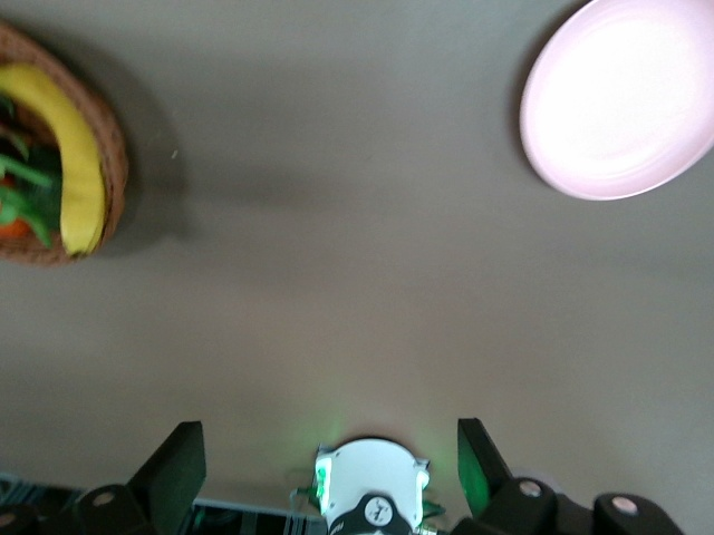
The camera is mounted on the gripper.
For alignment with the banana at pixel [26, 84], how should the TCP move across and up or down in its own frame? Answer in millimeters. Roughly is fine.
Move 281 millimetres to the left and 197 millimetres up.
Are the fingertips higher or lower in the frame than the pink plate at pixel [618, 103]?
In the frame, the fingertips appear lower than the pink plate at pixel [618, 103].
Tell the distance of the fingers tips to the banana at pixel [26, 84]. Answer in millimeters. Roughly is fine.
My estimate: 418 millimetres.
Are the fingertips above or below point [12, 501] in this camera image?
In the camera image, the fingertips are above point [12, 501].
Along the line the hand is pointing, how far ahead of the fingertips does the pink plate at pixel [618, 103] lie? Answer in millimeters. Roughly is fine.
283 millimetres from the fingertips.
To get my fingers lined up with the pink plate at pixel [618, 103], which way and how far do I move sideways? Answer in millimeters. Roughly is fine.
Should be 270 millimetres to the right.
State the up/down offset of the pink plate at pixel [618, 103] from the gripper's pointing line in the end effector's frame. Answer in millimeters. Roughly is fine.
Go 193 millimetres up.
